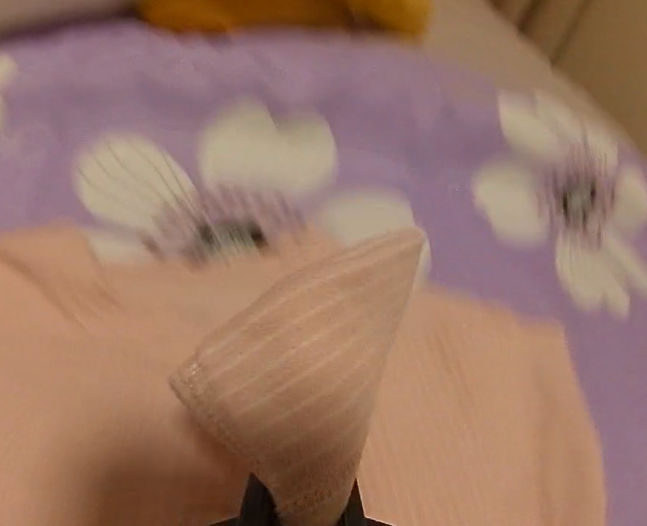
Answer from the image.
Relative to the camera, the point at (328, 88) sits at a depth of 0.305 meters.
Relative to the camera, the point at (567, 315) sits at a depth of 0.291 meters.
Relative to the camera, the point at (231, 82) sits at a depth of 0.288 meters.
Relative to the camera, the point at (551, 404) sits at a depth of 0.208 meters.
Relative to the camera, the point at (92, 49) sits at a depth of 0.264 meters.
